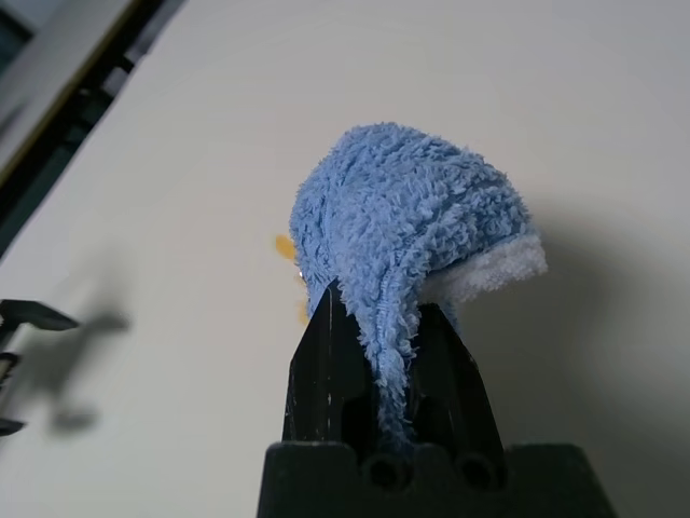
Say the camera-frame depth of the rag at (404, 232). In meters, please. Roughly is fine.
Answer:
The camera is 0.09 meters from the rag at (404, 232).
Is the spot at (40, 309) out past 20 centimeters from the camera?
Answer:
Yes
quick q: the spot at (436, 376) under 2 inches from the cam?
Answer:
No
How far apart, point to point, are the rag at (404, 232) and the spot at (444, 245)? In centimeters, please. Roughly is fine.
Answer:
Best guess: 1 centimeter.
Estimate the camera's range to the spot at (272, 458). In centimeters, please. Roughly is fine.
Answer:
Roughly 6 centimeters from the viewpoint.
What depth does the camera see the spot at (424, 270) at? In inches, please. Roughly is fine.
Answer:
4 inches from the camera.
